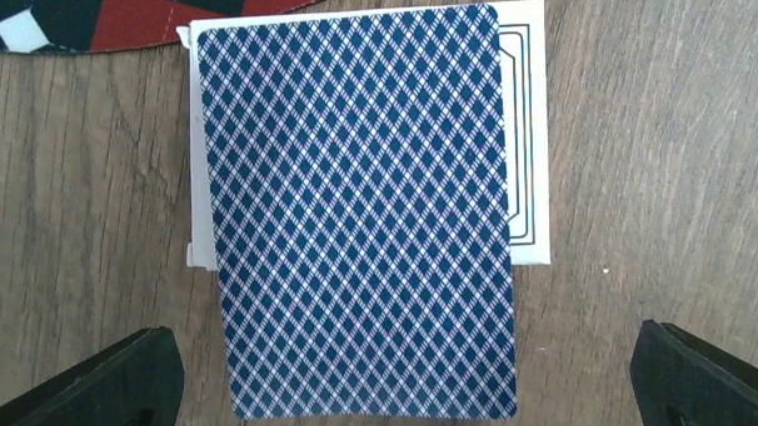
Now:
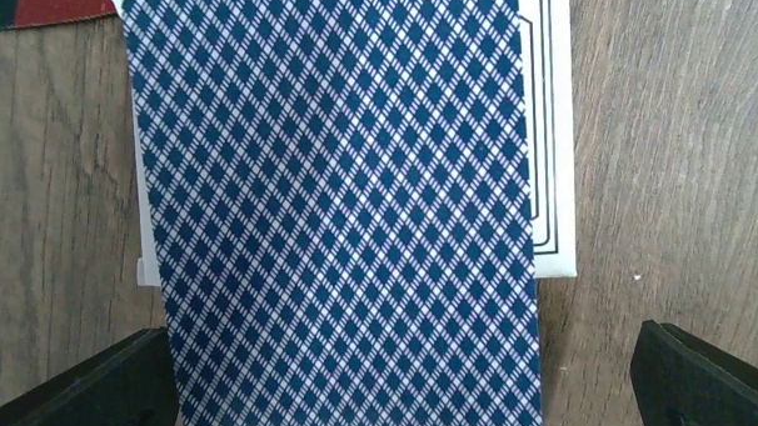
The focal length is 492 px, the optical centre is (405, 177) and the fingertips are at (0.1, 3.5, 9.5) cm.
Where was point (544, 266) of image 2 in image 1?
[523, 255]
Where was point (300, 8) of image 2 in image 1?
[334, 44]
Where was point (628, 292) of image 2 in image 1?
[598, 284]
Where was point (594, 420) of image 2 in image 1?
[569, 395]
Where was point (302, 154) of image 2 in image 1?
[331, 156]
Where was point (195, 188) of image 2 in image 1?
[247, 181]
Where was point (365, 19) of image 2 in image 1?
[383, 54]
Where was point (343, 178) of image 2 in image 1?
[363, 175]
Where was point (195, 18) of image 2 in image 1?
[253, 50]
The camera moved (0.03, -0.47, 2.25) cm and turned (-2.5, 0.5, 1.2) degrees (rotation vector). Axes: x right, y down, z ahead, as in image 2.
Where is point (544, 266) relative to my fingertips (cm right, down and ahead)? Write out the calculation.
In image 1: (523, 255)
Lens distortion: small
Corrected for the turn = (523, 255) rotated by (2.5, -0.5, -1.2) degrees = (519, 231)
Disparity in y = 231 - 266 = -35 px
Pixels from centre = 231 - 177 = 54 px
Depth = (focal length × move down - pixels from centre × move ahead) / disparity = (492 × (-0.47) - 54 × 2.25) / (-35) = (-231.24 - 121.5) / (-35) = -352.74 / (-35) = 10.1 cm
Right of the camera = (x - centre x) × depth / focal length = (544 - 405) × 10.1 / 492 = 2.9 cm
Down from the camera = (y - centre y) × depth / focal length = (266 - 177) × 10.1 / 492 = 1.8 cm
Offset = (right, down, depth) - fingertips = (2.9, 1.8, 10.1) - (0.1, 3.5, 9.5) = (2.8, -1.7, 0.6) cm
Would the fingertips close on that exact spot? maybe
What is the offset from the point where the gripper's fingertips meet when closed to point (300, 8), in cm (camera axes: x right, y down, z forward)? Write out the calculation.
In image 1: (334, 44)
Lens distortion: small
Corrected for the turn = (334, 44) rotated by (2.5, -0.5, -1.2) degrees = (326, 22)
Disparity in x = 326 - 300 = 26 px
Pixels from centre = 326 - 405 = -79 px
Depth = (focal length × move right - pixels from centre × move ahead) / disparity = (492 × 0.03 - (-79) × 2.25) / 26 = (14.76 - (-177.75)) / 26 = 192.51 / 26 = 7.4 cm
Right of the camera = (x - centre x) × depth / focal length = (300 - 405) × 7.4 / 492 = -1.6 cm
Down from the camera = (y - centre y) × depth / focal length = (8 - 177) × 7.4 / 492 = -2.5 cm
Offset = (right, down, depth) - fingertips = (-1.6, -2.5, 7.4) - (0.1, 3.5, 9.5) = (-1.7, -6.0, -2.1) cm
Would the fingertips close on that exact spot? no
